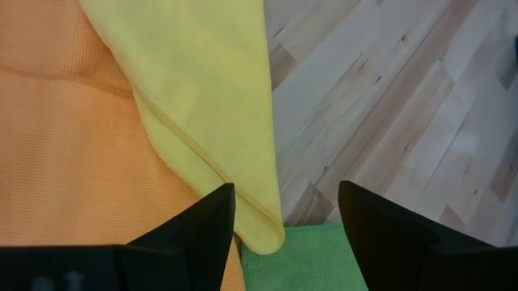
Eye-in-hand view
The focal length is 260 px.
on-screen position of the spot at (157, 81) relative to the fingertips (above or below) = above
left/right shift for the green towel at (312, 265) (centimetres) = right 3.9
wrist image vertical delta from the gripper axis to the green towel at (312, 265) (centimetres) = down 13.9
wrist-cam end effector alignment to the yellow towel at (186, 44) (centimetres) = left 7.6 and up 6.3
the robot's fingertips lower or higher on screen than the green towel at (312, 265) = higher
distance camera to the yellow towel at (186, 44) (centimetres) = 22.8
